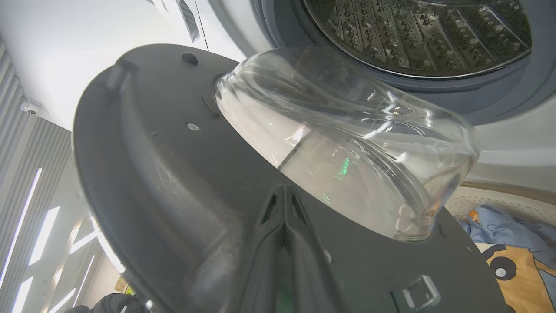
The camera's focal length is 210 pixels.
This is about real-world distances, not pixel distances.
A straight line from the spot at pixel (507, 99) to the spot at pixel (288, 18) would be 27.7 centimeters long.
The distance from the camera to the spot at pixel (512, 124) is 24.4 centimeters.
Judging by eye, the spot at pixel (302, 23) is 32.9 centimeters from the camera.
